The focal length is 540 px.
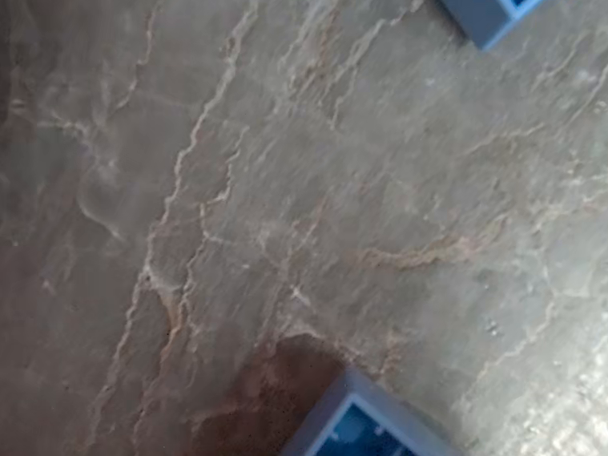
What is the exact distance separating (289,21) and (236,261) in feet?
0.157

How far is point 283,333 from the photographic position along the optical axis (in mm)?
115

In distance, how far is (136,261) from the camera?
0.381 ft

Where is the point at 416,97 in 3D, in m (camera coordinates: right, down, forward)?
(0.023, -0.025, 0.113)

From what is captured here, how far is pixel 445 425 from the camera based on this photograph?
0.114 m

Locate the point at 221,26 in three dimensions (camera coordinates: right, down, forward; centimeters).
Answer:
(-1.7, -3.9, 11.4)

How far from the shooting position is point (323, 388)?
115mm

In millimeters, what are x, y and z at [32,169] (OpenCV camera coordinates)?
(-59, -12, 117)

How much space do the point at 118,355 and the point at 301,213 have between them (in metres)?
0.050

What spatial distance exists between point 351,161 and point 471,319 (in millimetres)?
40

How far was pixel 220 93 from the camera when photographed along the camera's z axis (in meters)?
0.115

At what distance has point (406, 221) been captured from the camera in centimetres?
11.4

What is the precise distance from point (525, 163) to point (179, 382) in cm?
8.5

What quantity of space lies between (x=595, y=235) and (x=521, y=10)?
0.048 metres

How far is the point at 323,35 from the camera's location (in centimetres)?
11.4

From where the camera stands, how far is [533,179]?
113 mm

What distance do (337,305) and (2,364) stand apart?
76 mm

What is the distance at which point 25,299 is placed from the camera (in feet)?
0.385
